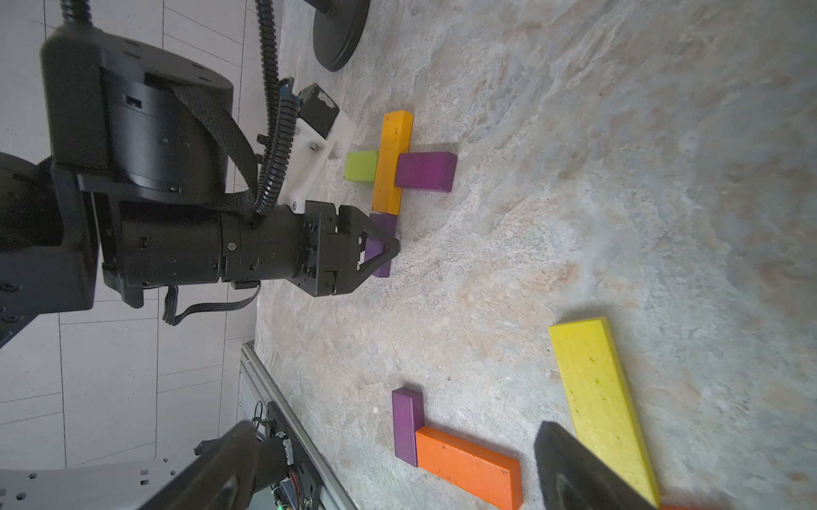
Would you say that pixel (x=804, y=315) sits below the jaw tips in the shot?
Nope.

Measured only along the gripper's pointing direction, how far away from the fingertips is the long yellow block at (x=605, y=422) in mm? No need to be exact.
Approximately 44 millimeters.

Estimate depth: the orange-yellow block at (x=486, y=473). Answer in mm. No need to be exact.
Estimated at 211 millimeters.

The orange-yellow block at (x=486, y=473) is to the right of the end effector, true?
yep

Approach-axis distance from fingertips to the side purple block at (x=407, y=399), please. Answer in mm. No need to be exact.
Approx. 130 millimeters.

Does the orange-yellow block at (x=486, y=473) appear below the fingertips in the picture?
Yep.

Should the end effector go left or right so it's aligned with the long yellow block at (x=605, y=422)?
For the long yellow block at (x=605, y=422), it's right.

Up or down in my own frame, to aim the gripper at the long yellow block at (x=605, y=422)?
For pointing at the long yellow block at (x=605, y=422), the required vertical shift in the gripper's frame is down.

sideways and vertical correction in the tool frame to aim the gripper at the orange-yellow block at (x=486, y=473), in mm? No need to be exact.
Move 66 millimeters to the right and 131 millimeters down.

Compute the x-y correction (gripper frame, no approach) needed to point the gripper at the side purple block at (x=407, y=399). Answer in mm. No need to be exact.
In gripper coordinates, pointing the fingers straight at the side purple block at (x=407, y=399) calls for a shift of 9 millimeters to the right and 136 millimeters down.

